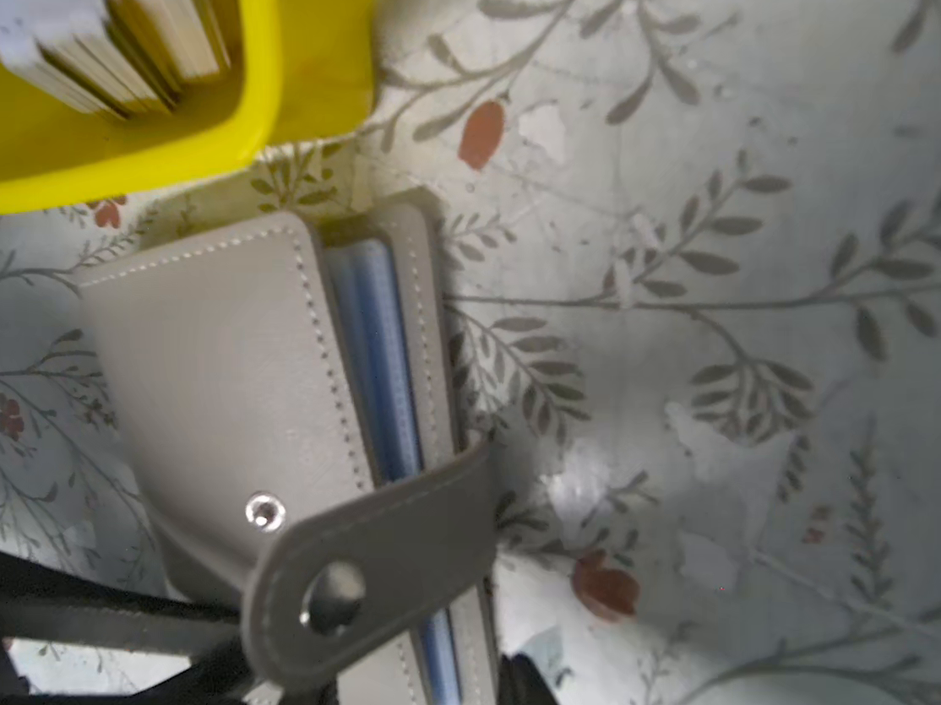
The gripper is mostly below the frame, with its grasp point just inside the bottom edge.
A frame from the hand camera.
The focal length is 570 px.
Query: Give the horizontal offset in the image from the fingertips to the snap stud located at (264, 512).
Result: Looks like 3.1 centimetres to the left.
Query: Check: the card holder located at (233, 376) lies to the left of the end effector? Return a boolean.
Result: true
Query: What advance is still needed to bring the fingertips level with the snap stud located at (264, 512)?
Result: About 3.1 centimetres along the axis.
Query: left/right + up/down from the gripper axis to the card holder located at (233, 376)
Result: It's 3.5 centimetres to the left and 3.5 centimetres up.
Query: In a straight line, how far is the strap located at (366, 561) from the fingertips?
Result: Distance is 2.9 centimetres.
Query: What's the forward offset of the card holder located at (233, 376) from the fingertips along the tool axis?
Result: Estimated 3.7 centimetres.
